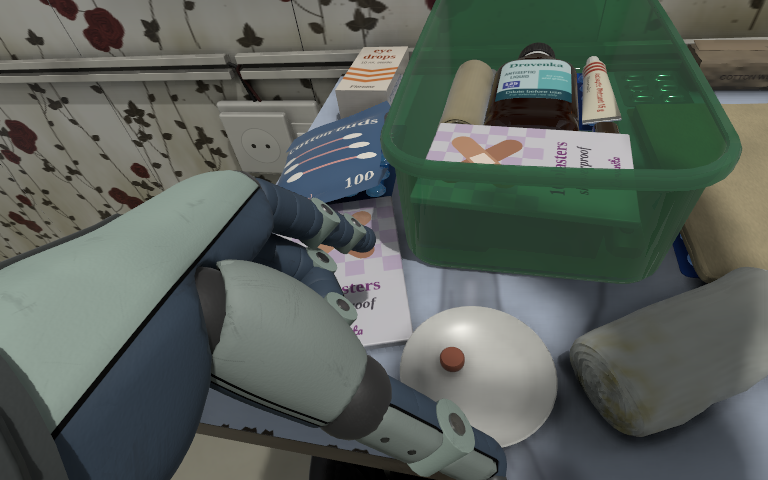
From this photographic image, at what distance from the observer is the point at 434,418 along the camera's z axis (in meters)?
0.103

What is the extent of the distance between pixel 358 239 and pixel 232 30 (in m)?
0.384

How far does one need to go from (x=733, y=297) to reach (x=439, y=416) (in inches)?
5.86

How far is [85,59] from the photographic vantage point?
50.4cm

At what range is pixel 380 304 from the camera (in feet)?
0.748

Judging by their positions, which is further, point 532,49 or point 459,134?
point 532,49

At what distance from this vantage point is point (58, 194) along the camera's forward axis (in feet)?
2.355

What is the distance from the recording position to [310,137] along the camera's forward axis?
13.78 inches

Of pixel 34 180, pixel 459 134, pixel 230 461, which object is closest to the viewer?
pixel 459 134

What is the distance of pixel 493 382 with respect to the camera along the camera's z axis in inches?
7.61

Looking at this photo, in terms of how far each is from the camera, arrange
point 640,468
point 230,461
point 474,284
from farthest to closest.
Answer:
point 230,461, point 474,284, point 640,468

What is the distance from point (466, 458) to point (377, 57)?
0.362m

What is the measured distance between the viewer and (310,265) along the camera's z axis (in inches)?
5.83

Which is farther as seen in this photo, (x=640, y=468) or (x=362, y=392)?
(x=640, y=468)

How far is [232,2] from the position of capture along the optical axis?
43.0 cm

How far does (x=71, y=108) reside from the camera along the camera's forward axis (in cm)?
57.5

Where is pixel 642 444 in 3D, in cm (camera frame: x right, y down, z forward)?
(10.3, 8.1, 17.2)

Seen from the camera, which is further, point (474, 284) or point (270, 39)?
point (270, 39)

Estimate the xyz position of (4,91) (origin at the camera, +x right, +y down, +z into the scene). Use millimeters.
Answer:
(-509, -199, 578)

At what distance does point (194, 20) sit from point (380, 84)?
241mm

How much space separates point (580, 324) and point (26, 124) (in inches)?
29.78

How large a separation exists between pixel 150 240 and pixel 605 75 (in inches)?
14.35

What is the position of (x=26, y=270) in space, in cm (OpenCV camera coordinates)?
(-5.0, 0.4, 6.1)
